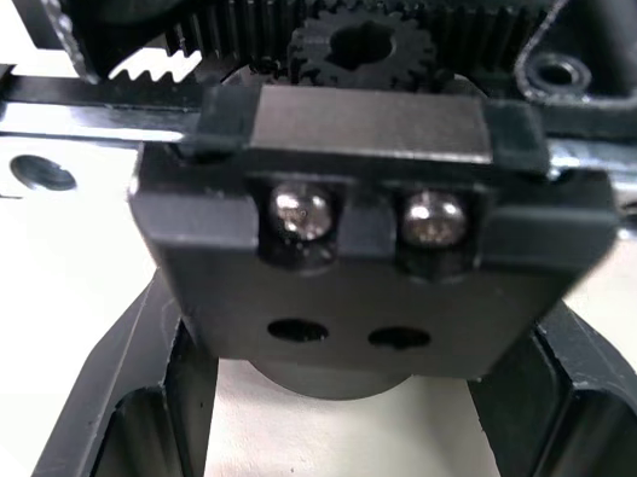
the surface at (225,476) depth	88mm
estimated 3D distance, the surface at (571,396) to the surface at (595,408)	4mm
nearest to cam (the surface at (415,384)|the surface at (595,408))	the surface at (595,408)
the surface at (221,341) depth value	62mm
